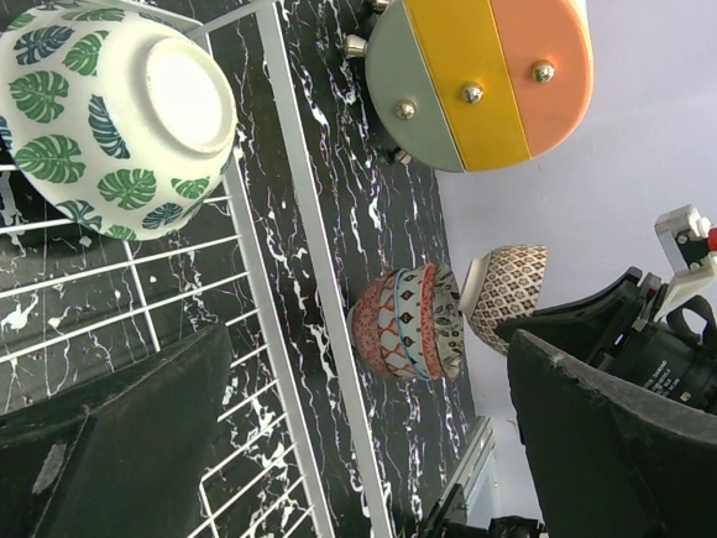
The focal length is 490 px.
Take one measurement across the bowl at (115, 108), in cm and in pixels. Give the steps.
Actual size ≈ 9.7 cm
Edges: (46, 198), (170, 27)
Apparent size = sqrt((170 - 46)^2 + (198 - 27)^2) = 211 px
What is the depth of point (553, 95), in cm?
51.0
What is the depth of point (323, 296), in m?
0.311
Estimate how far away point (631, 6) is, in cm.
66.4
